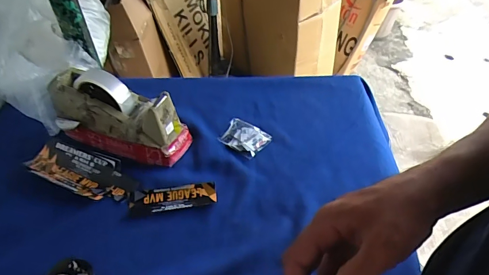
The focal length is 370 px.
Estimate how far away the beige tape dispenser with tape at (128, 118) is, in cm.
58.0
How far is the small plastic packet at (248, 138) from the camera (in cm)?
61.2
